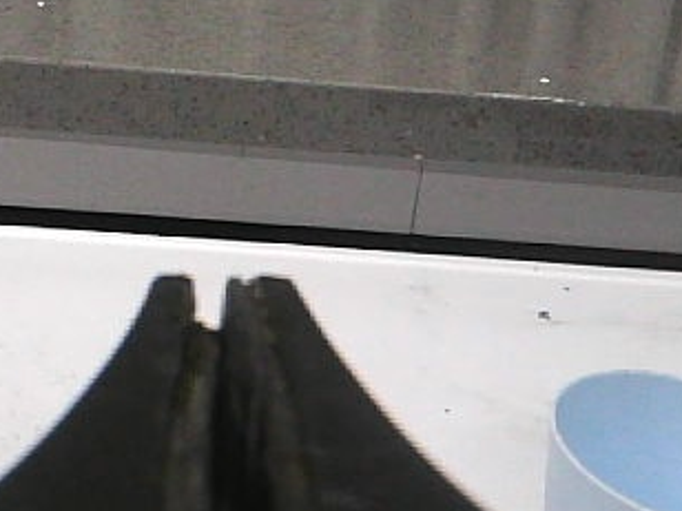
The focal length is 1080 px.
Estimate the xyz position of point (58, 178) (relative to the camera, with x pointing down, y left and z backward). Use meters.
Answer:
(-0.041, 0.154, -0.582)

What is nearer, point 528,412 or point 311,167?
point 528,412

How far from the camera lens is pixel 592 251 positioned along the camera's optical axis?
2.069 feet

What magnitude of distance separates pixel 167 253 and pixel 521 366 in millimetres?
189

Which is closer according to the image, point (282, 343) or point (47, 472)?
point (47, 472)

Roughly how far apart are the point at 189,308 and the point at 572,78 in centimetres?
53.4

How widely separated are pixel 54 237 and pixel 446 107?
0.727ft

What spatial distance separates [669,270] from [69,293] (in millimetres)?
333

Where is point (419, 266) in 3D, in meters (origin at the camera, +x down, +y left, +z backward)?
(0.005, -0.042, -0.600)

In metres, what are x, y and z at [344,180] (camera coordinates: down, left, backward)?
(-0.041, -0.002, -0.598)

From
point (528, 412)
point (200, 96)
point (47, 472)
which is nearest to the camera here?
point (47, 472)

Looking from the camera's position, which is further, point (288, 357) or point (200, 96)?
point (200, 96)

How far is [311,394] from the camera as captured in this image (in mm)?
96

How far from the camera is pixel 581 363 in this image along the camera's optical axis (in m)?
0.533

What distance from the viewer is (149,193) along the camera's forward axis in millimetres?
592

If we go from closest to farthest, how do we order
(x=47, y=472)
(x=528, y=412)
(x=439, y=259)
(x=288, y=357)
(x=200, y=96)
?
(x=47, y=472) < (x=288, y=357) < (x=528, y=412) < (x=200, y=96) < (x=439, y=259)

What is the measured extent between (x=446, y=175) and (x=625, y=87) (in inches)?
4.50

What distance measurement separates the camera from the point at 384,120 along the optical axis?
22.80 inches

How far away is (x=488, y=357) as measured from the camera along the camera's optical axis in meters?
0.527

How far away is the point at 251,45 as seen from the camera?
0.609m

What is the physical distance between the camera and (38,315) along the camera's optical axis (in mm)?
508

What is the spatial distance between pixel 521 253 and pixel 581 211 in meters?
0.040

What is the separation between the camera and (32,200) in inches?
23.13
